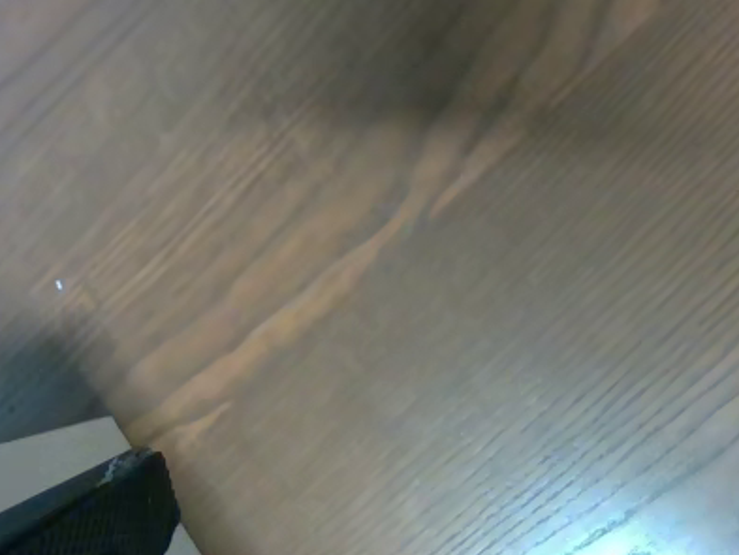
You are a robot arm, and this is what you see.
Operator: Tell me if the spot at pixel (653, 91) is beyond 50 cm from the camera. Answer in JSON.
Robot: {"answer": false}
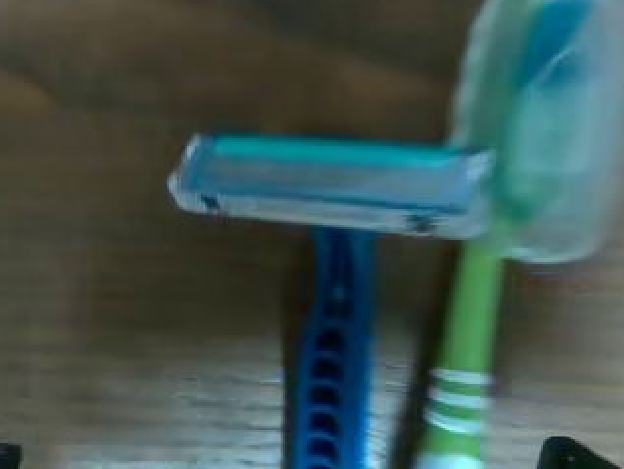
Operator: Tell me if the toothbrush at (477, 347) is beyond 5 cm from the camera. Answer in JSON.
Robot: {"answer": true}
